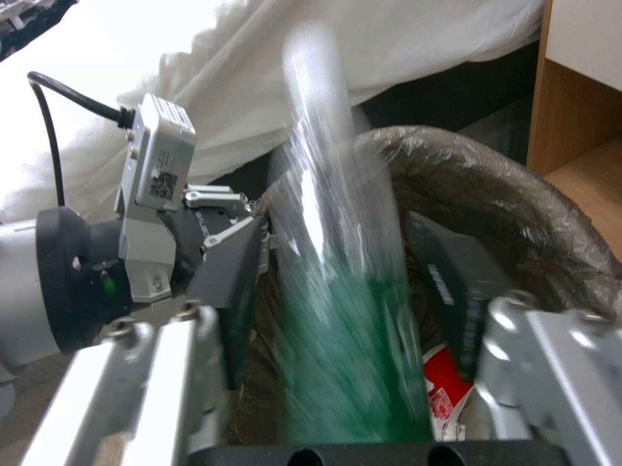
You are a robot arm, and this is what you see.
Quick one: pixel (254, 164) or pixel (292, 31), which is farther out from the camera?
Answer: Pixel (254, 164).
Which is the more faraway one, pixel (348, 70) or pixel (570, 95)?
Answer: Pixel (570, 95).
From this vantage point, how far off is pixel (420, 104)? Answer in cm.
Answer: Roughly 56.7 cm.
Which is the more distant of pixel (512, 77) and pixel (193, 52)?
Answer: Pixel (512, 77).
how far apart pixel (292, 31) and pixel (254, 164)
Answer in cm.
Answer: Roughly 18.5 cm.
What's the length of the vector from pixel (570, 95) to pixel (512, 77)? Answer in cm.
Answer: Roughly 10.3 cm.
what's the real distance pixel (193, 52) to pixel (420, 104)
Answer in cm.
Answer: Roughly 38.6 cm.
